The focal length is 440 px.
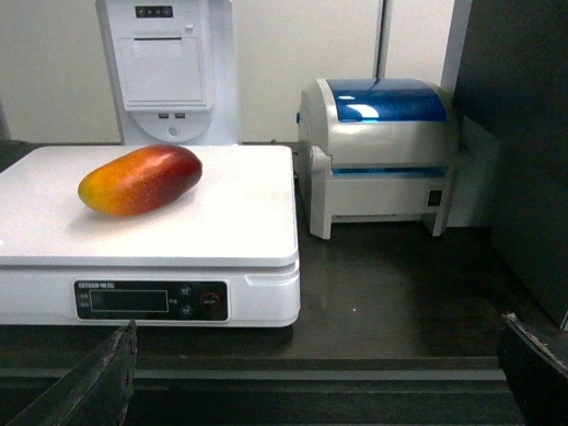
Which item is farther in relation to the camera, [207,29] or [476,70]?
[207,29]

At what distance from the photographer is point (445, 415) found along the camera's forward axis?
0.406m

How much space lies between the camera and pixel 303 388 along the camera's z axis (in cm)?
39.4

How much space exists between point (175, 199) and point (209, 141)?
26.0 centimetres

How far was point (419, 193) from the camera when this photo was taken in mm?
534

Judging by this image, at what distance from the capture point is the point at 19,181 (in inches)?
19.79

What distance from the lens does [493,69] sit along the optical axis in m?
0.432

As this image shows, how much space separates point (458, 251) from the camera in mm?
540

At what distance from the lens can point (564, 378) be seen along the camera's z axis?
0.259 ft

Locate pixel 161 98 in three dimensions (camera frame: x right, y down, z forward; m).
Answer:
(-0.169, -0.158, 0.618)

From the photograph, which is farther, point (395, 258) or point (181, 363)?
point (395, 258)

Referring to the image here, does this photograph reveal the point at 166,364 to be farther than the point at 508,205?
No

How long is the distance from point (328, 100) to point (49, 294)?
1.164 feet

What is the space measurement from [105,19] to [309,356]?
51.0 cm

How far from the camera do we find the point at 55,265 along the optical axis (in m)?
0.363

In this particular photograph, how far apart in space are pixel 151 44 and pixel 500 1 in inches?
15.95

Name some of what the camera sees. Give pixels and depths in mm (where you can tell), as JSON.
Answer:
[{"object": "mango", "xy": [140, 179], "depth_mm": 402}, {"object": "scale", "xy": [21, 230]}]

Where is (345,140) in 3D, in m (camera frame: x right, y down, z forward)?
(0.068, -0.080, 0.502)
